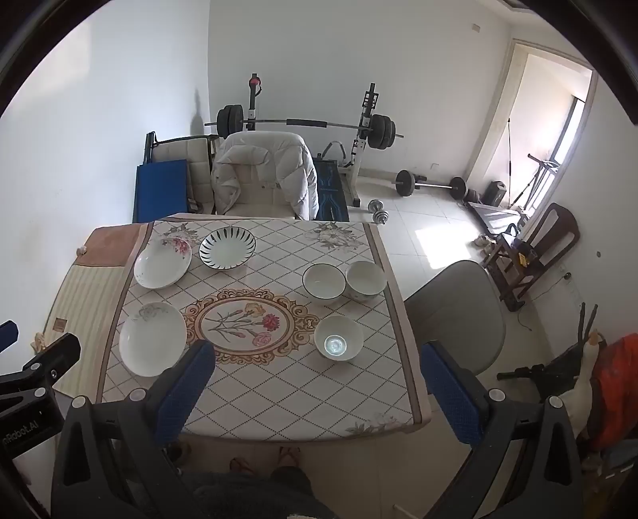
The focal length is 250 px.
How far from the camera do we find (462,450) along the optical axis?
0.94 meters

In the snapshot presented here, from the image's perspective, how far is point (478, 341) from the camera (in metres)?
0.57

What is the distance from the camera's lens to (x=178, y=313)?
22.03 inches

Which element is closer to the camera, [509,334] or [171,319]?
[171,319]

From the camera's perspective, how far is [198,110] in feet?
5.43

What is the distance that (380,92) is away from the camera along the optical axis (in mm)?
1852

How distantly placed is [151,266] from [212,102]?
2058 millimetres

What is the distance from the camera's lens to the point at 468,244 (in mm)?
2092

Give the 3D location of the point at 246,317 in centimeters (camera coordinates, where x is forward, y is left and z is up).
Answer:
(61.1, 18.2, -11.7)

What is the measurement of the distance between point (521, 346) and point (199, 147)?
2.67 metres

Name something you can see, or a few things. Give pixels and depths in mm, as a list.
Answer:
- grey flower (152,338): 514 mm
- black-striped plate (227,248): 752 mm
- white bowl (366,280): 687 mm
- grey chair (455,315): 696 mm
- pink-flowered plate (162,261): 688 mm
- dark-rimmed bowl (323,281): 677 mm

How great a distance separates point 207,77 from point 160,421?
2.62 meters

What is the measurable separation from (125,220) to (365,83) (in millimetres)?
2235

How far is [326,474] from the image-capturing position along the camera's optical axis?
875mm

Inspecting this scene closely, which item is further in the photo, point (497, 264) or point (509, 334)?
point (497, 264)

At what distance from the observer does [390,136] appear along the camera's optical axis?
1782mm

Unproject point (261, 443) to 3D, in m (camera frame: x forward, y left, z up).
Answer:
(0.429, 0.121, -0.371)

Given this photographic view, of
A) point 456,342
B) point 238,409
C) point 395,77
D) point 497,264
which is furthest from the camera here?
point 497,264
